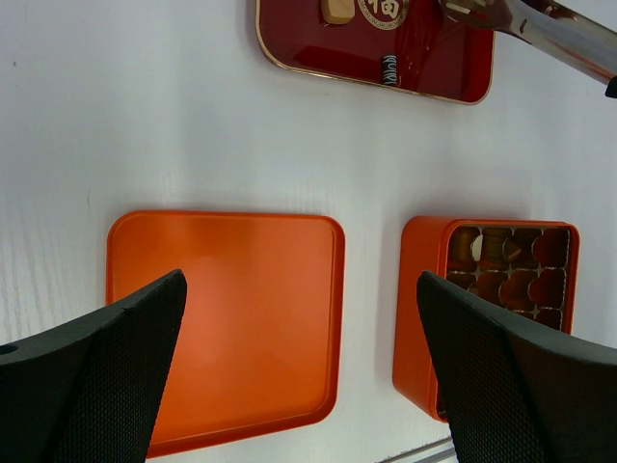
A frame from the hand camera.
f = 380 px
Horizontally in the image, the orange lid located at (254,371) is, relative to the red tray located at (444,57), to the left.
Sliding the orange lid over to the red tray located at (444,57) would move it in the image in this vertical direction: up.
